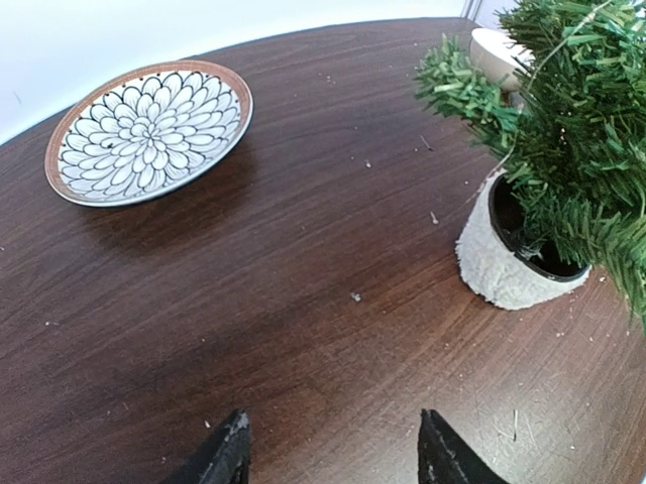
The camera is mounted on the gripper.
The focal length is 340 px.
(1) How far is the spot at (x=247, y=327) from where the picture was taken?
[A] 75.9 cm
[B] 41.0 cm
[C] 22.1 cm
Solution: C
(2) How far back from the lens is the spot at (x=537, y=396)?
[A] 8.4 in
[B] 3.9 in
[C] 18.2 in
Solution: A
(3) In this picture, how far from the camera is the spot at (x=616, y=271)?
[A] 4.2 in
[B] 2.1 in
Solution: A
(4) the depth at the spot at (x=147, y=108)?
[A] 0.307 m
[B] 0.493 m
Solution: A
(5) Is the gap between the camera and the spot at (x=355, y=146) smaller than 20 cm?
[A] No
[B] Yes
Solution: A
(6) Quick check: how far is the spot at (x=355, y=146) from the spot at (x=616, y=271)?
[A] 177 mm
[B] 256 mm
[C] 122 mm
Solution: B
